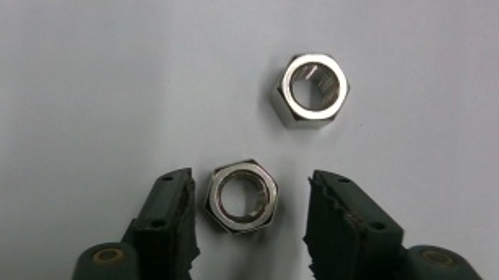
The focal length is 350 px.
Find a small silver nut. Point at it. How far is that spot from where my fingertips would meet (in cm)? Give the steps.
Where the fingertips would meet: at (251, 207), depth ~ 11.2 cm
Small silver nut: at (314, 69), depth ~ 11.2 cm
Forward = object depth - fingertip depth = 11.2 - 11.2 = 0.0 cm
Right of the fingertips ~ 2.0 cm
Down from the fingertips ~ -4.4 cm
Distance = sqrt(forward**2 + right**2 + down**2) = sqrt(0.0**2 + 2.0**2 + (-4.4)**2) = 4.8 cm
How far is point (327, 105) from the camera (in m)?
0.112
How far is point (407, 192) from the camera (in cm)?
12.0
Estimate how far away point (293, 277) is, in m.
0.116
